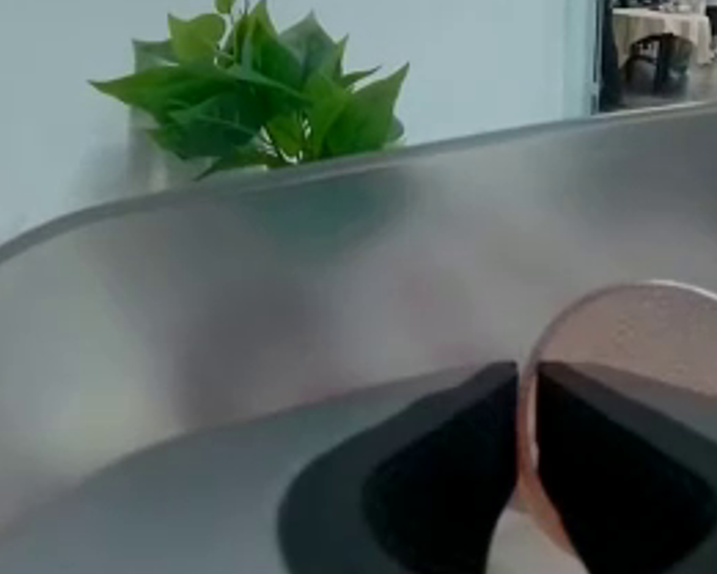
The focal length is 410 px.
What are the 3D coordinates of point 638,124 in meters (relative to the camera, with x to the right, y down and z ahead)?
(0.095, -0.054, 0.113)

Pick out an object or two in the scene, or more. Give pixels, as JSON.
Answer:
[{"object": "basket wall", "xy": [328, 265]}]

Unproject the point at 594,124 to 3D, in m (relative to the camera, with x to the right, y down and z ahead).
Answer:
(0.076, -0.052, 0.114)

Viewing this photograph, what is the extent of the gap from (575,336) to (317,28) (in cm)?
32.2

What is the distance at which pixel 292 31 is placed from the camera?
309 millimetres

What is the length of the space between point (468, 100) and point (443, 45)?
0.163 meters

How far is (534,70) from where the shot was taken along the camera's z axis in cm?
108.6

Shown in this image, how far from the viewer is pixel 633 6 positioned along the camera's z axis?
2.044 meters

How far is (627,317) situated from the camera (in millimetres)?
110

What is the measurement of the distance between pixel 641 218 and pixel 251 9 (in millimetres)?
304

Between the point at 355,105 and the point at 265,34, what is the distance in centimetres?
10.1

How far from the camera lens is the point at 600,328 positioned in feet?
0.370

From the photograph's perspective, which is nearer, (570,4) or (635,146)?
(635,146)

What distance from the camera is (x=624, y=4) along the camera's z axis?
2.063m

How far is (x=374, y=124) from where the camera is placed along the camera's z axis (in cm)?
27.4

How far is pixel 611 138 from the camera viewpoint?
116 millimetres
